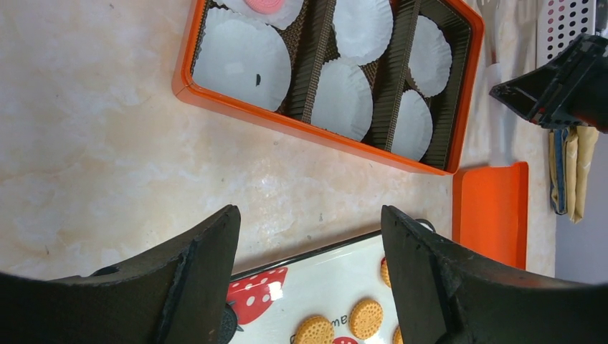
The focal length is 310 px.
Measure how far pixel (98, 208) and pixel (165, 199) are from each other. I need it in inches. It's about 1.9 in.
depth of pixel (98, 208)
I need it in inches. I'd say 9.4 in.
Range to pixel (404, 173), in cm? About 41.2 cm.
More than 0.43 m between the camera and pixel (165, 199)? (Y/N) N
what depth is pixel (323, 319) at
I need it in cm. About 34.6 cm.
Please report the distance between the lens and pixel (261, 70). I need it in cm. Depth: 29.0 cm.
